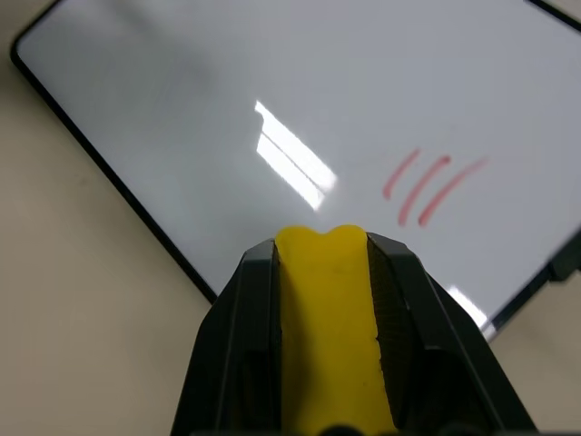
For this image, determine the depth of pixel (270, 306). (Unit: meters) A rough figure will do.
0.07 m
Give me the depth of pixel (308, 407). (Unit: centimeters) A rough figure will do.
8 cm
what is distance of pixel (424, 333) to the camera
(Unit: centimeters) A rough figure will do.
6 cm
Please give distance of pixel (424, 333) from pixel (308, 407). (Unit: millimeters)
31 mm
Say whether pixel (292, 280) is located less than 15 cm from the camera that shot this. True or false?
true
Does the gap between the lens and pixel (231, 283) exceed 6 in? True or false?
false
